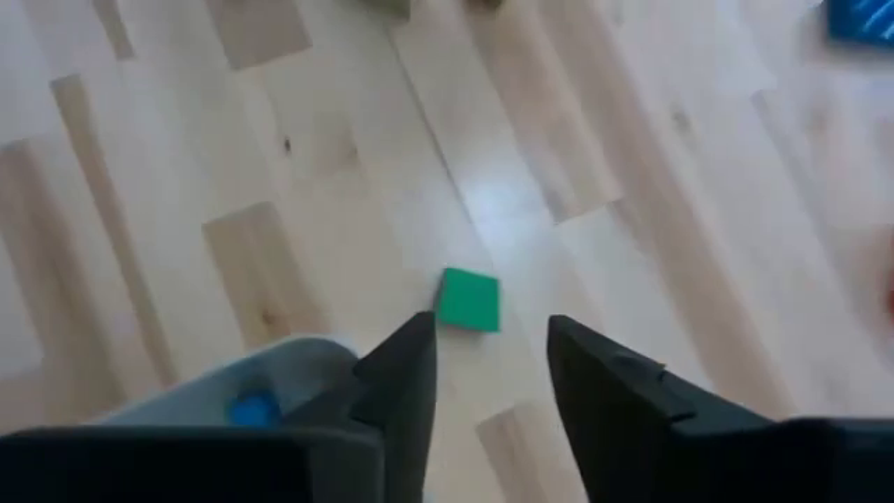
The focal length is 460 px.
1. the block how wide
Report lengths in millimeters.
The block: about 34 mm.
